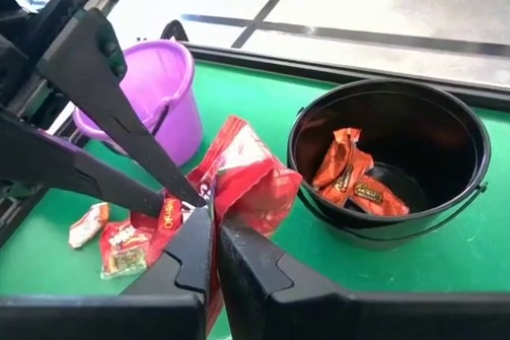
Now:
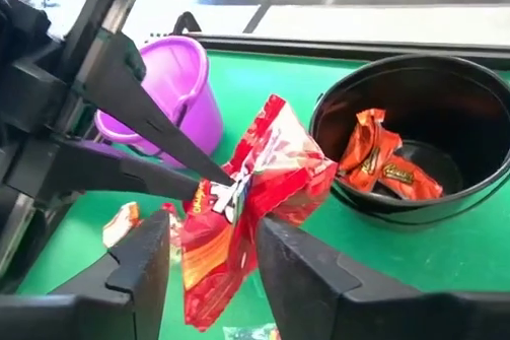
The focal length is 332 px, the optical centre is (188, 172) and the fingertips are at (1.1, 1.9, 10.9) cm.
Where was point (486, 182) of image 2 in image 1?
[449, 203]
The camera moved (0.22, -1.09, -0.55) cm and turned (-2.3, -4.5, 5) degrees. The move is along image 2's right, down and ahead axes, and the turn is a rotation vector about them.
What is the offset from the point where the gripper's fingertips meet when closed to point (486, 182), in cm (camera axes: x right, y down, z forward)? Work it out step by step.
Same point in image 1: (449, 203)
Lens distortion: small
Without the rotation = (449, 203) rotated by (2.3, 4.5, -5) degrees = (495, 166)
Shift in y = 166 - 182 = -16 px
Pixels from centre = 166 - 172 = -6 px
Depth = (focal length × move down - pixels from centre × move ahead) / shift = (332 × (-1.09) - (-6) × (-0.55)) / (-16) = (-361.88 - 3.3) / (-16) = -365.18 / (-16) = 22.8 cm
Right of the camera ≈ 20.8 cm
Down from the camera ≈ 0.7 cm
Offset = (right, down, depth) - fingertips = (20.8, 0.7, 22.8) - (1.1, 1.9, 10.9) = (19.7, -1.2, 11.9) cm
Would closing now pinch that exact spot? no
